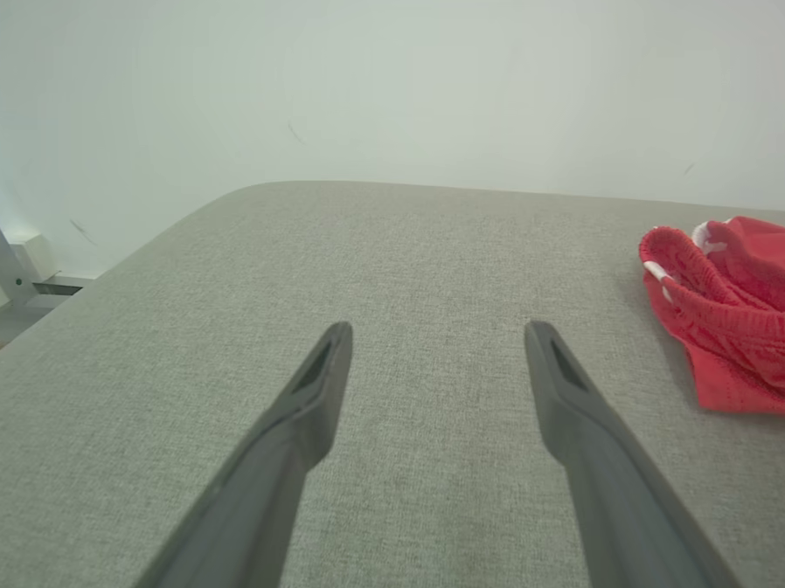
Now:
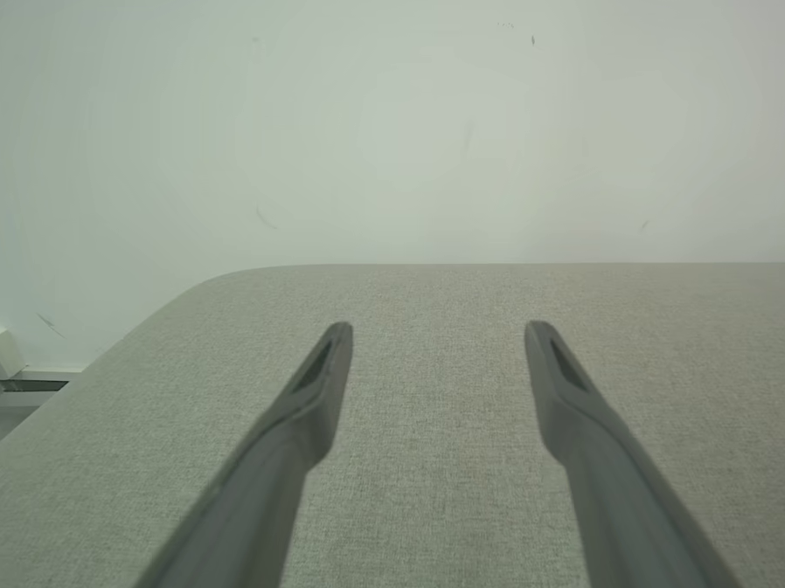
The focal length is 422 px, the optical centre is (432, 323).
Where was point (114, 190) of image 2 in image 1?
[148, 94]
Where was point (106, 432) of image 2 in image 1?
[145, 312]
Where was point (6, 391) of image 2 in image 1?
[40, 294]
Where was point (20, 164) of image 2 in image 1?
[55, 61]
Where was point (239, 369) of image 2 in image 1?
[275, 265]
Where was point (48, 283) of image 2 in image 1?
[81, 188]
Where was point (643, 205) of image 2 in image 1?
[694, 148]
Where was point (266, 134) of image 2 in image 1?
[305, 42]
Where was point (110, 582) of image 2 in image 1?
[151, 438]
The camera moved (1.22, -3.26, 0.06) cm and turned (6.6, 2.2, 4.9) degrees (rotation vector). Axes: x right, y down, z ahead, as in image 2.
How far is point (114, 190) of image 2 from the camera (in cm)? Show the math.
Match in image 1: (148, 94)
Lens distortion: too large to triangulate
Estimated depth ≈ 65.5 cm
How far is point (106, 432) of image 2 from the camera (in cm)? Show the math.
Match in image 1: (145, 312)
Lens distortion: too large to triangulate
Estimated depth ≈ 28.2 cm
